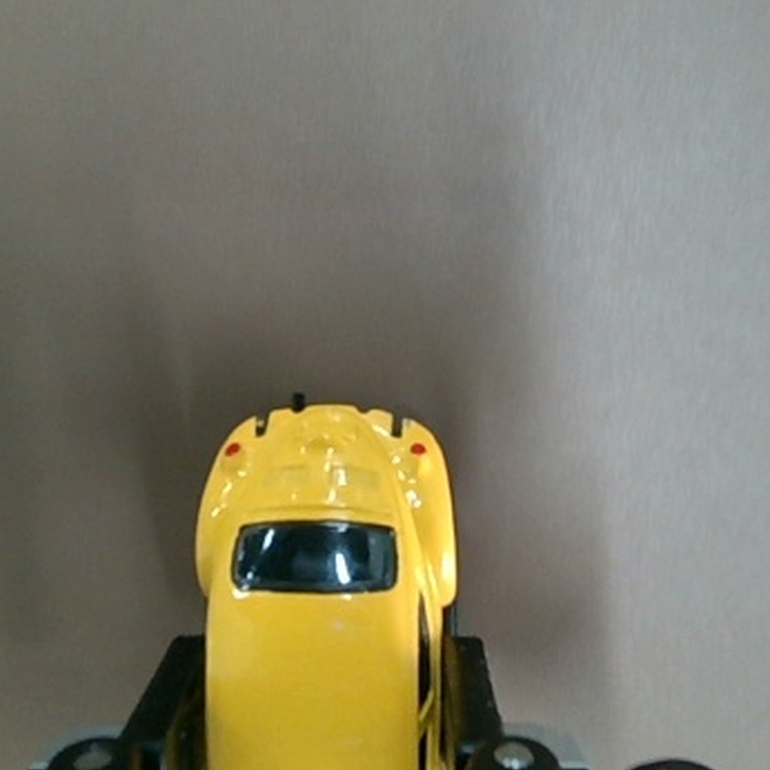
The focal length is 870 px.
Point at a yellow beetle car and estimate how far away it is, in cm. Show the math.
Position in the image: (323, 557)
Edges: (208, 639), (441, 639)
Size in pixels = 441 - 208 = 233 px
Physical size ~ 3.7 cm
Distance = focal length * physical size / size in pixels = 870 * 3.7 / 233 = 13.8 cm
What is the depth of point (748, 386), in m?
0.16
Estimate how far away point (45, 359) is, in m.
0.17
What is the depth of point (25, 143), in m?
0.16
